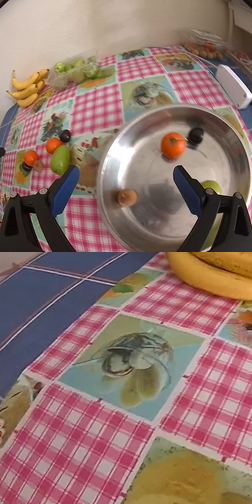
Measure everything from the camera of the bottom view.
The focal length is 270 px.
**the checked bench at [244, 391] further from lens than pixel [43, 397]**
no

**Verify: pixel [34, 447] has smaller depth from the camera than pixel [97, 316].**
yes

**What's the distance from my viewpoint to pixel [184, 416]? (Unit: metres) Just the number.**
0.223

**Pixel [59, 281] or pixel [67, 498], which one's closer?**
pixel [67, 498]

**distance from camera to pixel [125, 351]? (Unit: metres) Just the number.**
0.285

